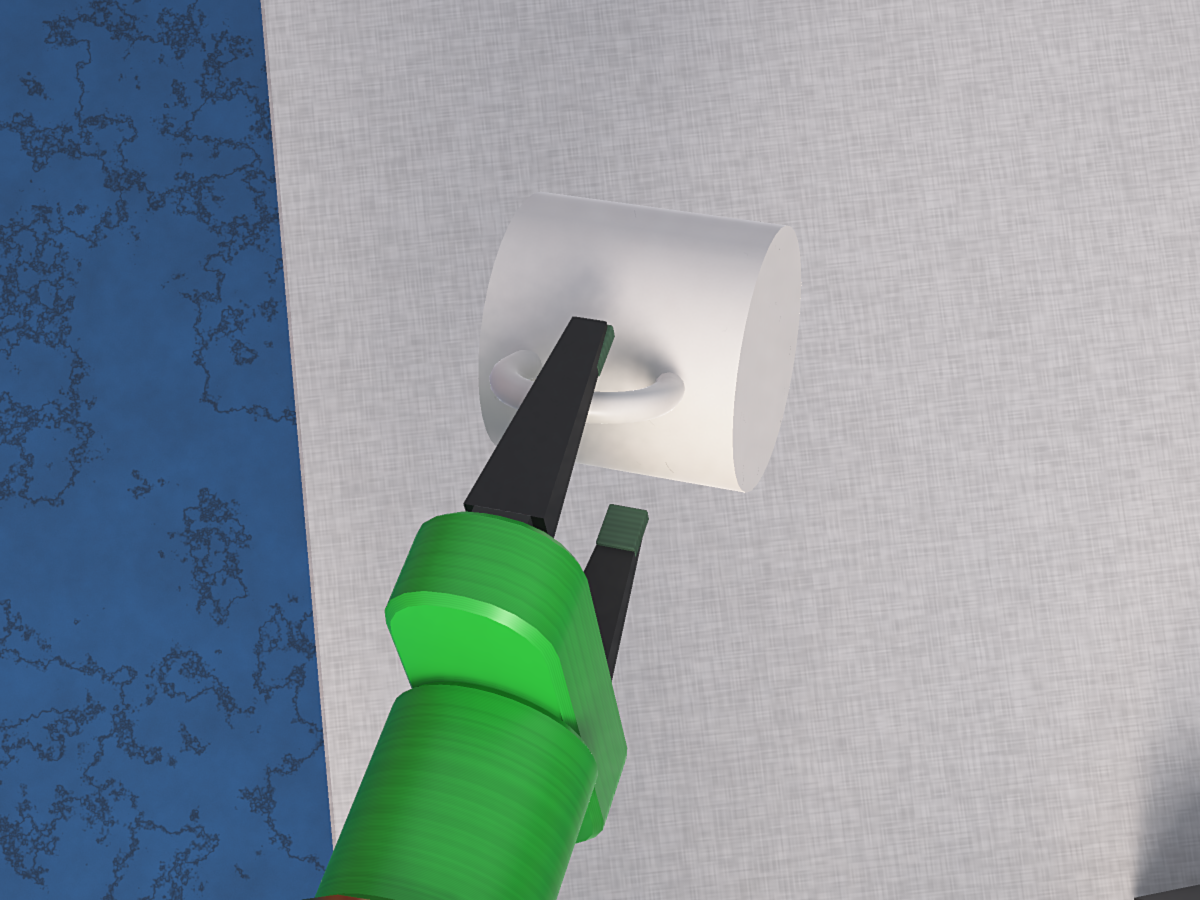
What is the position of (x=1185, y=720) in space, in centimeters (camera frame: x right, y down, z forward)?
(28.3, 13.1, 100.1)

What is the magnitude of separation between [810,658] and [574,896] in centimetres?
16.1

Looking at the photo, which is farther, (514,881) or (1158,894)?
(1158,894)

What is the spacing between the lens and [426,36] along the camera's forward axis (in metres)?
1.056

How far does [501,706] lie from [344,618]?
1.429 feet

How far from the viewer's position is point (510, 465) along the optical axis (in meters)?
0.594

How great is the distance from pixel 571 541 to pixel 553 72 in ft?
0.789

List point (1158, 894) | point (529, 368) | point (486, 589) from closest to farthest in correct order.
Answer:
point (486, 589) < point (529, 368) < point (1158, 894)

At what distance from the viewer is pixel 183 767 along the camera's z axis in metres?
1.763

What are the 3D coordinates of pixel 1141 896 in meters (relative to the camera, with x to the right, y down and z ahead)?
(0.257, 0.212, 0.984)

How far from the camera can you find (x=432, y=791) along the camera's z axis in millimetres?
567

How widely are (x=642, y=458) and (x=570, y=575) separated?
0.359 feet

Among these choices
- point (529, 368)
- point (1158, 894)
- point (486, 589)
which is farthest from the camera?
point (1158, 894)

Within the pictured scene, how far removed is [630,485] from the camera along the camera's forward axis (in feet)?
3.341

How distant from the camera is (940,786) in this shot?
0.995 metres

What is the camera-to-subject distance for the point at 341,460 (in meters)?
1.019

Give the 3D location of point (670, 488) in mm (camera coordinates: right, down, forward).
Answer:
(35, 19, 1018)

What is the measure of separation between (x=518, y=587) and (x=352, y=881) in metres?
0.091

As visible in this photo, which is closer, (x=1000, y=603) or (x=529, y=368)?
(x=529, y=368)

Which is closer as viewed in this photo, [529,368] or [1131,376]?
[529,368]

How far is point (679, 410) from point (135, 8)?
1.356 m

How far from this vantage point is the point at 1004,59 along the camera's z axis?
1.056m

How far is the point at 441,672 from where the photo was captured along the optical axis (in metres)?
0.590
